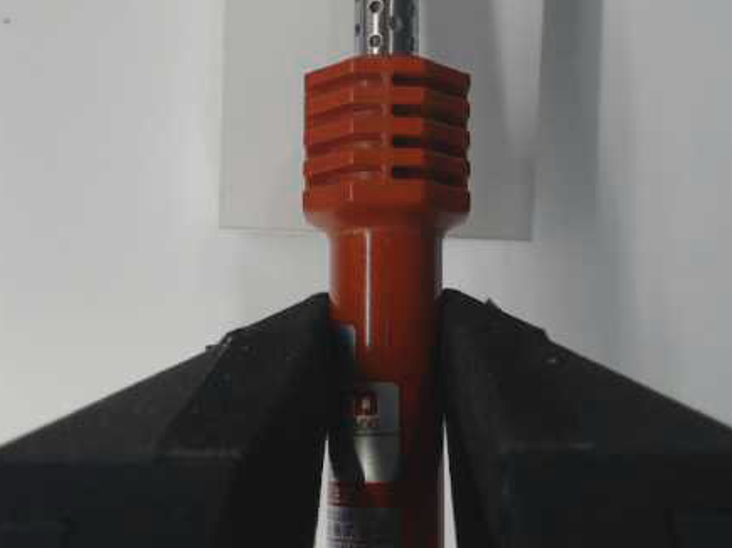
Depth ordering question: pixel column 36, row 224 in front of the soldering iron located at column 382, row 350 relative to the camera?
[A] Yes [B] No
[B]
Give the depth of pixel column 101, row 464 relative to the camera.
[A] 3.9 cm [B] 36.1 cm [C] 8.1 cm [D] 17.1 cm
[C]
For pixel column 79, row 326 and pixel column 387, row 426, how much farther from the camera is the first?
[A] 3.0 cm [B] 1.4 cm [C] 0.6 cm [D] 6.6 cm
[D]
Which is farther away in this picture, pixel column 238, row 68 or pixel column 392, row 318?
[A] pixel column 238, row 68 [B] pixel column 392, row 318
[A]
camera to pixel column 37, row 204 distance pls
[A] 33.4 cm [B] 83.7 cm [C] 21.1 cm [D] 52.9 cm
[C]
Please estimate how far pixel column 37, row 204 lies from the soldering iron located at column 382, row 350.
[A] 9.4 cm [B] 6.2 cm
[A]
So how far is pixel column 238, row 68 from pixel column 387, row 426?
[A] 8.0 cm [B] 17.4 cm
[A]
